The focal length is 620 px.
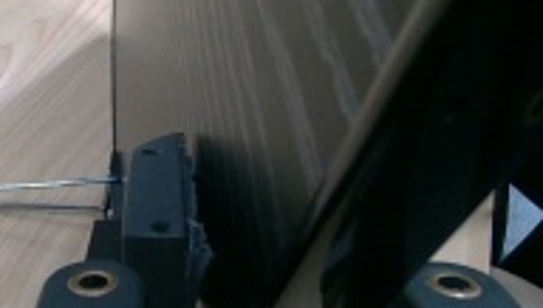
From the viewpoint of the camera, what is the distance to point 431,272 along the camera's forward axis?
8.5 centimetres

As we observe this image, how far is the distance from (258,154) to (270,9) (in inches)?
0.73

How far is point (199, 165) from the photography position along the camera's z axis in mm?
124

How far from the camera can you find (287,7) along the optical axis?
0.074 meters

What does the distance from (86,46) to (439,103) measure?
1.164 ft

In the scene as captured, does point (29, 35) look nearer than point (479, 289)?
No

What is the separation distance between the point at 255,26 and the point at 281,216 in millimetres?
29

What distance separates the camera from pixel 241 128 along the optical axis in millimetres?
88

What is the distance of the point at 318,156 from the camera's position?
0.207ft

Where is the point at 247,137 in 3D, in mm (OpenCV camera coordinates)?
(-4, -2, 86)

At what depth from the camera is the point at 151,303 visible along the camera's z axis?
0.275 ft

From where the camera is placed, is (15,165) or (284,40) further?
(15,165)

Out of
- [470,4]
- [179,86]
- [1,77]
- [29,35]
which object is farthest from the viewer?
[29,35]

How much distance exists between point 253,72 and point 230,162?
0.015m

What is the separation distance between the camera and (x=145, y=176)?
10.1 cm

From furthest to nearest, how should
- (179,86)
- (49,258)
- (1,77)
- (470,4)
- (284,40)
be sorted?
(1,77) > (49,258) > (179,86) > (284,40) > (470,4)

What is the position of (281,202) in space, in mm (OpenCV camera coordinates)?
(1, 6, 72)

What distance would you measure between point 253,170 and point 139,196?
0.021 m

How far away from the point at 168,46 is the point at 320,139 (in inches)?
5.13

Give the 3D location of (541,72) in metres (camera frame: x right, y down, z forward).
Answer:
(0.020, -0.006, 0.051)

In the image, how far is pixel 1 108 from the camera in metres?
0.312

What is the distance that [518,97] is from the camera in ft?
0.174

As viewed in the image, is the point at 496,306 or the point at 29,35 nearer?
the point at 496,306
